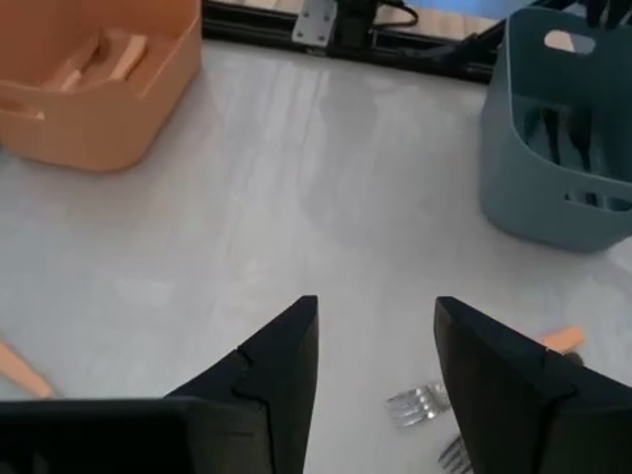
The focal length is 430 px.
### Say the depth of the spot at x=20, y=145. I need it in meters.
approx. 0.445 m

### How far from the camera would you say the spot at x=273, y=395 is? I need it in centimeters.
approx. 6.1 cm

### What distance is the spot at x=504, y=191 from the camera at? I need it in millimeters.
approx. 416 mm

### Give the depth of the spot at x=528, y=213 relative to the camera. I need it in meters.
approx. 0.420 m

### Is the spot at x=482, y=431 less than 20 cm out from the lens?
yes

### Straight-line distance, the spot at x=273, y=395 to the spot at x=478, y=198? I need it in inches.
approx. 19.1 in

